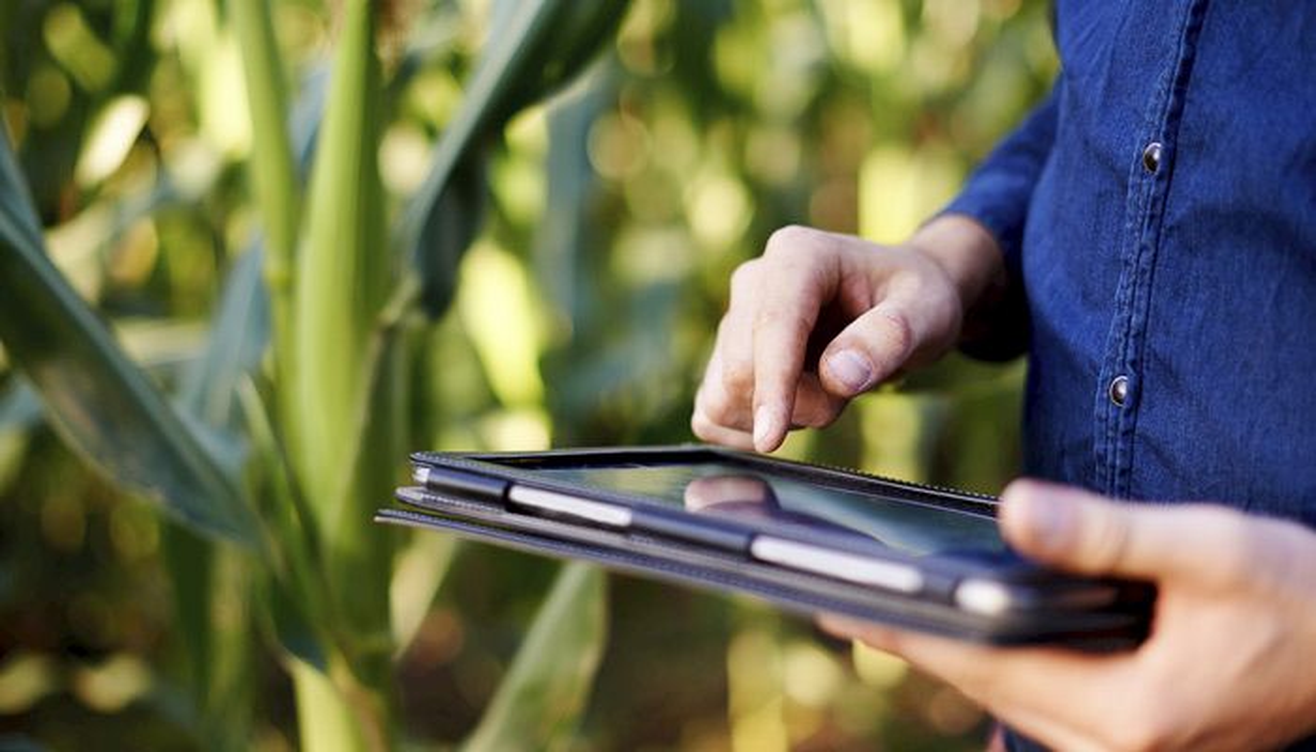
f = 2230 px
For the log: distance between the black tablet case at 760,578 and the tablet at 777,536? 0.6 inches.
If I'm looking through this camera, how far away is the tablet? 26.6 inches.
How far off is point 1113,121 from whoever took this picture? 33.5 inches.
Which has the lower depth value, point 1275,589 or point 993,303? Point 1275,589.
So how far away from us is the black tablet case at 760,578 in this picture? 26.4 inches.
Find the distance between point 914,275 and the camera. 36.0 inches.
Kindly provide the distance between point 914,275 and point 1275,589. 11.6 inches.
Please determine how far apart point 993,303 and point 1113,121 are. 6.5 inches.
